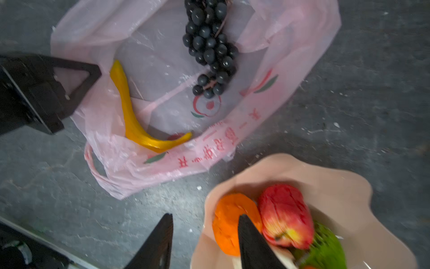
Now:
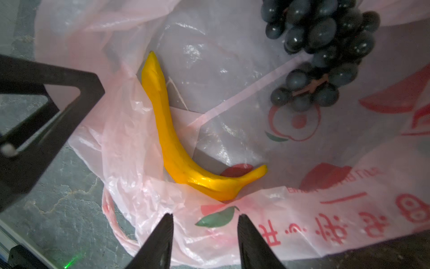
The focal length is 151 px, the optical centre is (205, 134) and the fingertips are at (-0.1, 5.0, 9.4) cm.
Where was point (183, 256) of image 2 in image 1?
[132, 177]
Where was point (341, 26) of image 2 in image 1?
[218, 52]
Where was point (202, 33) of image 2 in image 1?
[151, 48]
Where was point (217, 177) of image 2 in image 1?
[160, 140]
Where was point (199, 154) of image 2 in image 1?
[151, 129]
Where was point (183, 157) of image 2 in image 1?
[138, 128]
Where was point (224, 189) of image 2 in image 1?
[164, 147]
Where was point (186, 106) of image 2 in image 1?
[142, 97]
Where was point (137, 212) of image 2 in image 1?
[105, 155]
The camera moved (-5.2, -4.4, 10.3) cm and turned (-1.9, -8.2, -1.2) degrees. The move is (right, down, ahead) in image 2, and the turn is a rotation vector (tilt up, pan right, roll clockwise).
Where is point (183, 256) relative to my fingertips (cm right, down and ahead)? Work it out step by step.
In image 1: (132, 177)
Lens distortion: small
With the camera's turn undone = (132, 177) rotated by (1.9, 8.2, 1.2) degrees = (157, 168)
Shift in y = 168 - 256 = -88 px
Pixels from centre = 168 - 134 = 34 px
Depth = (focal length · move down - pixels from centre · move ahead) / shift = (151 · (-4.4) - 34 · 10.3) / (-88) = (-664.4 - 350.2) / (-88) = -1014.6 / (-88) = 11.5 cm
Right of the camera ≈ -1.7 cm
Down from the camera ≈ 8.7 cm
Offset = (right, down, depth) - fingertips = (-1.7, 8.7, 11.5) - (-0.1, 5.0, 9.4) = (-1.6, 3.7, 2.1) cm
Is that point where the fingertips would close? no
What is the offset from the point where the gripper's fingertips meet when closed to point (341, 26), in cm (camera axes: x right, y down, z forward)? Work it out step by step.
In image 1: (218, 52)
Lens distortion: small
With the camera's turn undone = (218, 52) rotated by (1.9, 8.2, 1.2) degrees = (243, 44)
Shift in x = 243 - 341 = -98 px
Pixels from centre = 243 - 205 = 38 px
Depth = (focal length · move right - pixels from centre · move ahead) / shift = (151 · (-5.2) - 38 · 10.3) / (-98) = (-785.2 - 391.4) / (-98) = -1176.6 / (-98) = 12.0 cm
Right of the camera ≈ 10.9 cm
Down from the camera ≈ -8.1 cm
Offset = (right, down, depth) - fingertips = (10.9, -8.1, 12.0) - (-0.1, 5.0, 9.4) = (11.0, -13.1, 2.6) cm
Is that point where the fingertips would close? no
